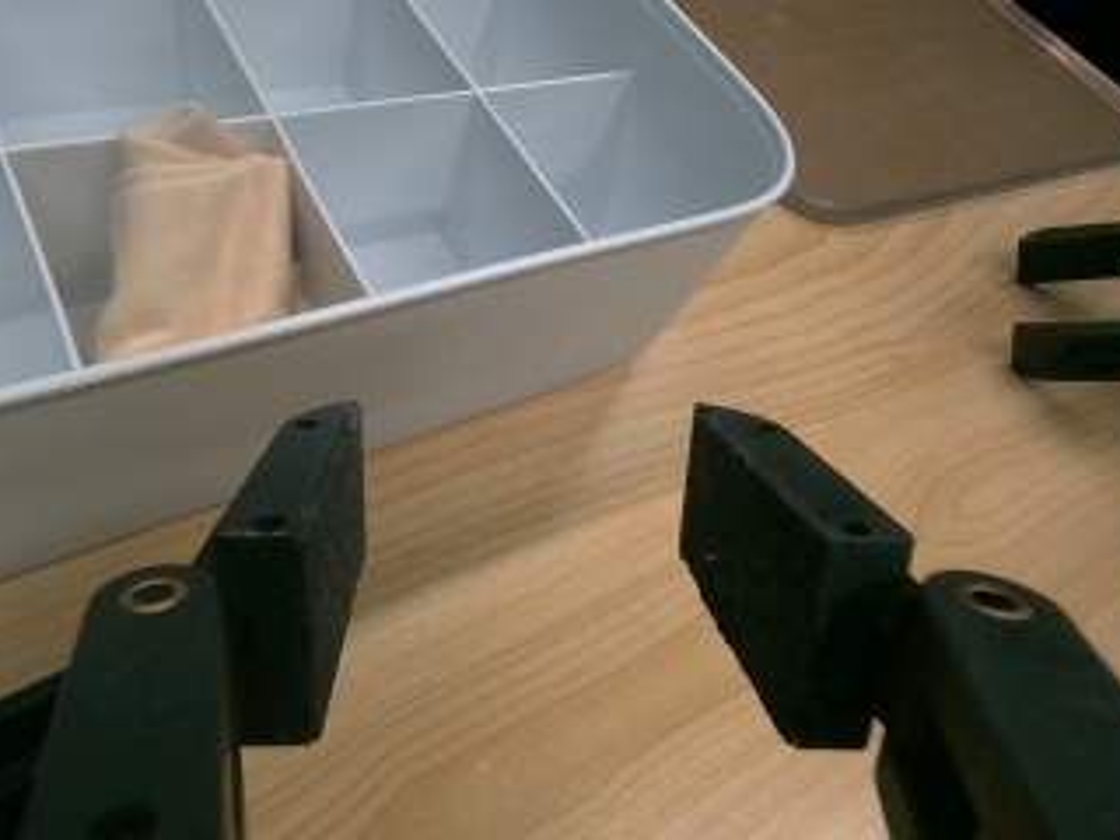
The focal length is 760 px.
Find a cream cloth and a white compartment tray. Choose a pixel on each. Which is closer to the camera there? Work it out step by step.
Cream cloth: at (204, 271), depth ≈ 17.9 cm
White compartment tray: at (596, 113), depth ≈ 24.9 cm
Depths: 17.9 < 24.9
Answer: cream cloth
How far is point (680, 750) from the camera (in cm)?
18.9
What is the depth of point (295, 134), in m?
0.198
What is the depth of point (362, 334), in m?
0.146
